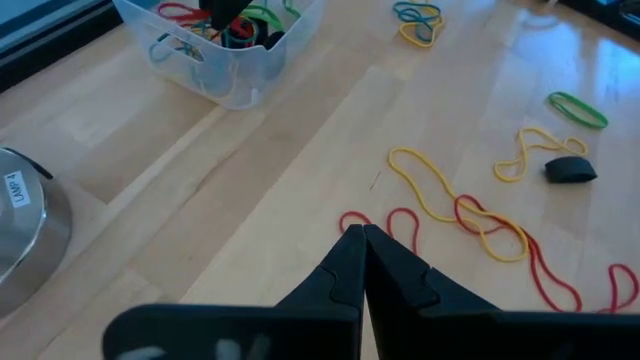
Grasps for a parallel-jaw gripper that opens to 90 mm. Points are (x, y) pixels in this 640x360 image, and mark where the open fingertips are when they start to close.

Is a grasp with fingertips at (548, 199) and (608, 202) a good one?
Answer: No

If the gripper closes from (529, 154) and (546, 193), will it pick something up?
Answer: No

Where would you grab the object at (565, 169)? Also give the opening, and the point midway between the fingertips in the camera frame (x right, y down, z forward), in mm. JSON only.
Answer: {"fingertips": [[557, 155], [575, 190]], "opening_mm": 44, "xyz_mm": [265, -12, 349]}

